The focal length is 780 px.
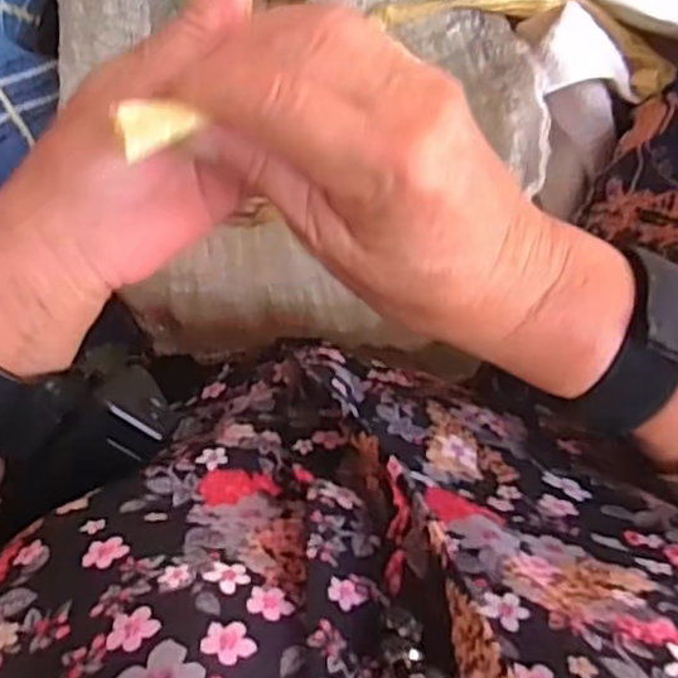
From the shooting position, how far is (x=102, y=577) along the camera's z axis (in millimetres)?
213

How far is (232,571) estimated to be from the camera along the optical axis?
22.0 cm

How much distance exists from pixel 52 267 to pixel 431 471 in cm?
15.3

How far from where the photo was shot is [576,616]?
0.746ft

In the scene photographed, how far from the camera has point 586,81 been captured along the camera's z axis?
0.428 metres

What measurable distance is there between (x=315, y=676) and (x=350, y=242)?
11.2 cm

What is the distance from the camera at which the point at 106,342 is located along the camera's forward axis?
0.423 meters

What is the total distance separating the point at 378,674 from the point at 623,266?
147 millimetres

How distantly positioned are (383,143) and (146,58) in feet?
0.323

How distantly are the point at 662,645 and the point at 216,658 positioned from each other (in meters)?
0.111

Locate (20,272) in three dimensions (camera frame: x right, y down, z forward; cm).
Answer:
(-10.7, -2.3, 25.0)

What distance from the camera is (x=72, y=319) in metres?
0.272

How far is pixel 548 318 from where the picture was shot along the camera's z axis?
259 millimetres

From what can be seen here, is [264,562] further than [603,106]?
No

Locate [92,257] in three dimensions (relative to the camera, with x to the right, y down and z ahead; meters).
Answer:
(-0.086, -0.029, 0.262)

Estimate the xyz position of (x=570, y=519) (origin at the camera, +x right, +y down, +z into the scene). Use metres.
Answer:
(0.073, 0.055, 0.282)

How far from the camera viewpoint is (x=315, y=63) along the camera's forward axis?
213mm

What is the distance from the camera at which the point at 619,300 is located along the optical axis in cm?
26.2

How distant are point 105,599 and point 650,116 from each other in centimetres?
35.5
